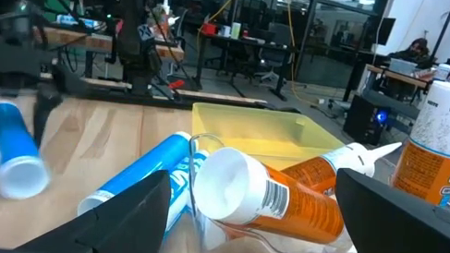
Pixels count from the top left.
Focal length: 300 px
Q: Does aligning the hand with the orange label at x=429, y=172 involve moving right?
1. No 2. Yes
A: 2
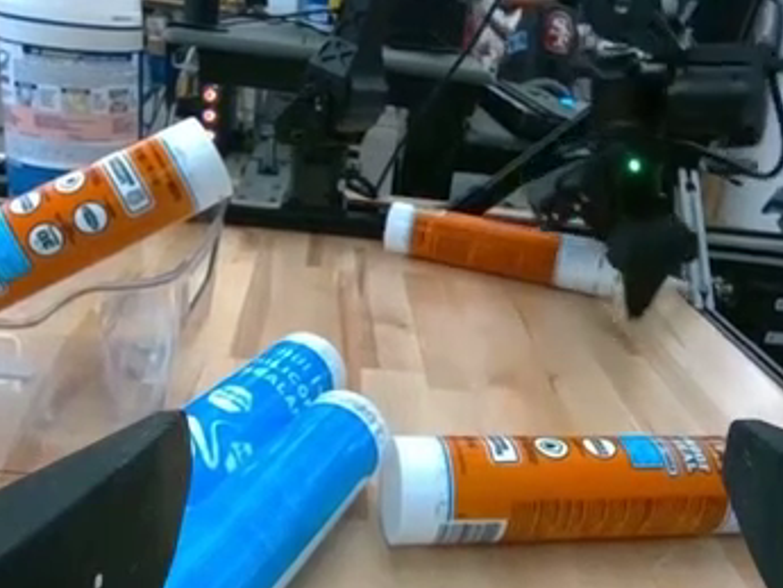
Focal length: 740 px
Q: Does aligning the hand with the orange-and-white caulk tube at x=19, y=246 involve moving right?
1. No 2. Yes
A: 1
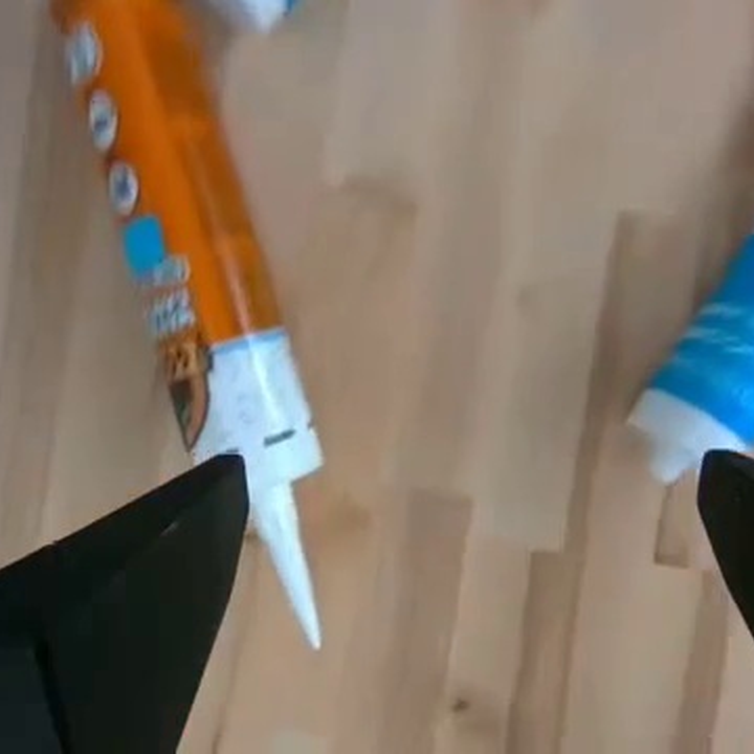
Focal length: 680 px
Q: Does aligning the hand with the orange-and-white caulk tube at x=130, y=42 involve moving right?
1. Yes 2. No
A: 2
